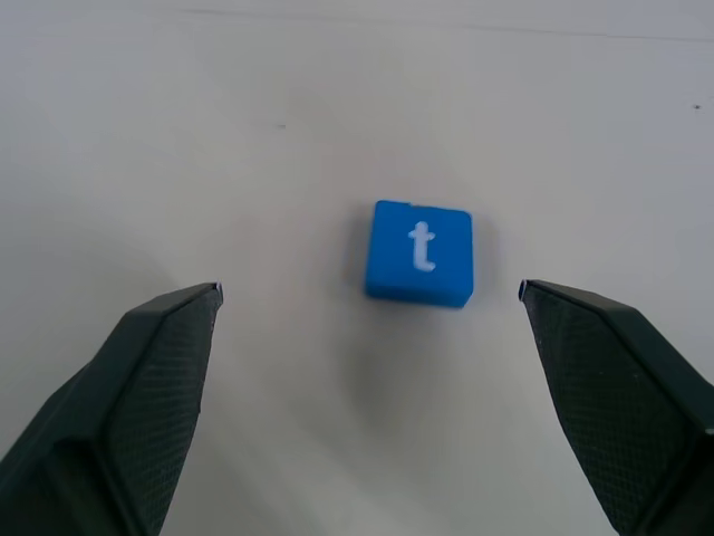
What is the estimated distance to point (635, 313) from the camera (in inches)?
2.89

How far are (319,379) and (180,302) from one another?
0.06m

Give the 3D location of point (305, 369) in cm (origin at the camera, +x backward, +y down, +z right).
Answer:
(-12.7, 2.9, -1.3)

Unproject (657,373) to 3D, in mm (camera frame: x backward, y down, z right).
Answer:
(-61, 15, 43)

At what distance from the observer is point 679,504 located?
0.194 feet

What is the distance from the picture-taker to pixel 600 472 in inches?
2.88

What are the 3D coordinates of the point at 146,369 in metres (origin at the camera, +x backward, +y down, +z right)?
(-0.064, 0.015, -0.030)

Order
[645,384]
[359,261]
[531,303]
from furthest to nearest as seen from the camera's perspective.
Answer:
[359,261] > [531,303] > [645,384]

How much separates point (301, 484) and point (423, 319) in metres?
0.06

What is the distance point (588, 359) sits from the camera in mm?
75

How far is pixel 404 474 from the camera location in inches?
4.44

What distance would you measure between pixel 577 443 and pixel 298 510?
0.222 feet

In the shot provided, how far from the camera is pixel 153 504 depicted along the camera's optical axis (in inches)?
2.66

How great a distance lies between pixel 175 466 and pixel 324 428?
4.9 centimetres

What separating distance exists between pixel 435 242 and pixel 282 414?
6.8 cm

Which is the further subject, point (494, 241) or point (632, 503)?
point (494, 241)

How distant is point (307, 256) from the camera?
0.15 m

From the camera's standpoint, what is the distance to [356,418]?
0.12m

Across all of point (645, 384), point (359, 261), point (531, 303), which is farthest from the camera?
point (359, 261)

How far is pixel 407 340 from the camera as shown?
133 millimetres

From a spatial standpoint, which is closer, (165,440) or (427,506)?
(165,440)

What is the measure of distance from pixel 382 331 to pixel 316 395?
28mm

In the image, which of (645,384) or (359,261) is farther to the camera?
(359,261)
